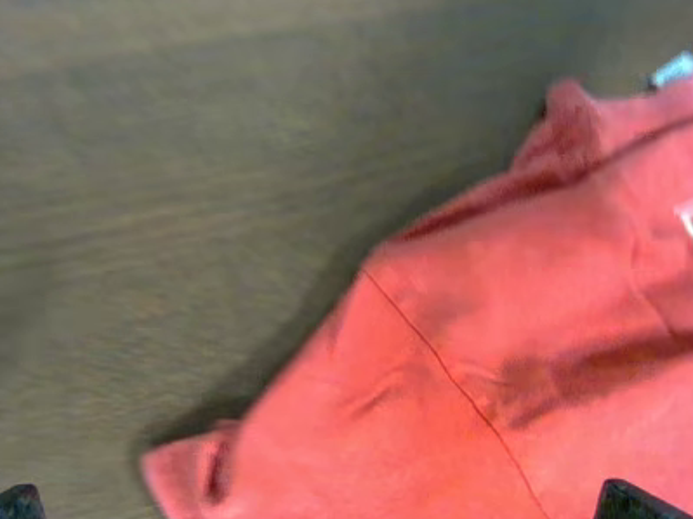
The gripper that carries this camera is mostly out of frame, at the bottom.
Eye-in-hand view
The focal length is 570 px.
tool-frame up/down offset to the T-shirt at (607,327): 0.048 m down
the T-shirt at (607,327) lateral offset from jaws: 0.131 m right
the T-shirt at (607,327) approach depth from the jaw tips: 0.160 m
